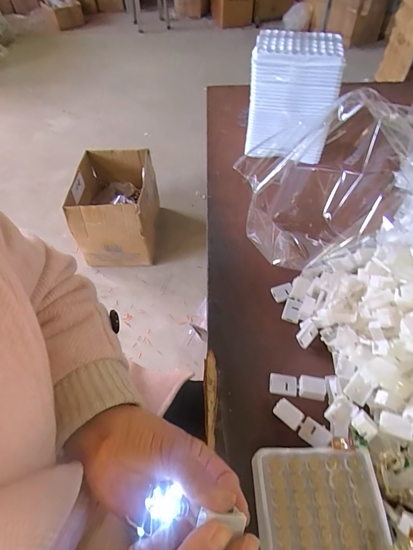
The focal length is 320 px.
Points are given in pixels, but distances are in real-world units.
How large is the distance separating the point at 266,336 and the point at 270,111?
367mm

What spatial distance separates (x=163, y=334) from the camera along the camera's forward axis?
1.18m

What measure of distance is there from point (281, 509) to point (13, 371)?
0.22 metres

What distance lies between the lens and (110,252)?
1274 mm

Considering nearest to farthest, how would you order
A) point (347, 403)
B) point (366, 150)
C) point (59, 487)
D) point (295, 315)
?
point (59, 487) → point (347, 403) → point (295, 315) → point (366, 150)

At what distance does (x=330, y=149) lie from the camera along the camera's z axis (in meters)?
0.52

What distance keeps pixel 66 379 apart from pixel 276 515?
0.20 meters

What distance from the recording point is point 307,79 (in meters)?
0.47

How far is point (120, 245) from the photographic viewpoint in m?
1.24

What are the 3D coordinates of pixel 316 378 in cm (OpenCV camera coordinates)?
(11.3, 10.6, 33.3)

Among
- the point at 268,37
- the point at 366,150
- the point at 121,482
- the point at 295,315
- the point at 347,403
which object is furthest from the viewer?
the point at 268,37

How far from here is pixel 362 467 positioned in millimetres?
268

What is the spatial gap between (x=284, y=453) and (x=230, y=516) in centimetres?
9.8

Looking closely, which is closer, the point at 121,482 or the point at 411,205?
the point at 121,482

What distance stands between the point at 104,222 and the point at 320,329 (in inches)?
38.56

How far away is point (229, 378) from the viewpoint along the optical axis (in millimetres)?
348

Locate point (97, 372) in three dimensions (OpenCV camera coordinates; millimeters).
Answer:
(-94, 84, 279)

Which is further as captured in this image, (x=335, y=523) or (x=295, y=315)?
(x=295, y=315)

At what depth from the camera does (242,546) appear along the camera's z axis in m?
0.18

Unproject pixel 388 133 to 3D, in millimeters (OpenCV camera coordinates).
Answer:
(215, -168, 385)

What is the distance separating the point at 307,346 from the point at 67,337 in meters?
0.25

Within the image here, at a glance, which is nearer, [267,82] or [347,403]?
[347,403]

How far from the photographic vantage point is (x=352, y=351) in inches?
12.80
